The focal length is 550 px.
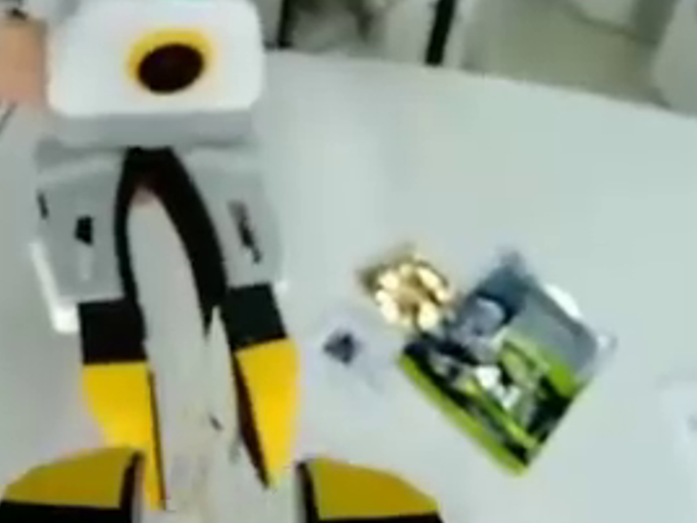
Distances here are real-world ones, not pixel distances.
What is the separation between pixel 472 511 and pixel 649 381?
0.195m

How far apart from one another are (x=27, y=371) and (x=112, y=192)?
0.183m

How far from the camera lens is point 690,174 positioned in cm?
62.9

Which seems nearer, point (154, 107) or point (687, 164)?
point (154, 107)

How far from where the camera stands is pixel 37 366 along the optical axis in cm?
29.2

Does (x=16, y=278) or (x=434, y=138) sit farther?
(x=434, y=138)

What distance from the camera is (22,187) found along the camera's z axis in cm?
38.4

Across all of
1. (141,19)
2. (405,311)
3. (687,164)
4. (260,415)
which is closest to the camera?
(141,19)

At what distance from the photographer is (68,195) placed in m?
0.170

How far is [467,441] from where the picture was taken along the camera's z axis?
32.9cm

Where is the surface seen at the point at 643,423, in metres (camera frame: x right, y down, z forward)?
(0.229, 0.125, 0.361)

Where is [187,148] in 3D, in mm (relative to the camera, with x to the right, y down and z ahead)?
(-59, -42, 193)

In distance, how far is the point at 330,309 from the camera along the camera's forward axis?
37.5 cm

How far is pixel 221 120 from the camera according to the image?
0.187m

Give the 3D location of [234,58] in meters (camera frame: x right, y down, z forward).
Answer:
(-0.034, -0.064, 0.161)

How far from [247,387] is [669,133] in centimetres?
76.8

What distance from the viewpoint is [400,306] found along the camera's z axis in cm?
38.8

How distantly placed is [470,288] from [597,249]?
0.158 m

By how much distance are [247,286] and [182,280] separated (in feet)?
0.646

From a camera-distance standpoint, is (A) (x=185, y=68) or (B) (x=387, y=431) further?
(B) (x=387, y=431)

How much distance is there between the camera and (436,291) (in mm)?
405

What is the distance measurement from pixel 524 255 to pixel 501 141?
0.546ft

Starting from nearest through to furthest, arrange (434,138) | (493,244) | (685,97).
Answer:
(493,244) → (434,138) → (685,97)
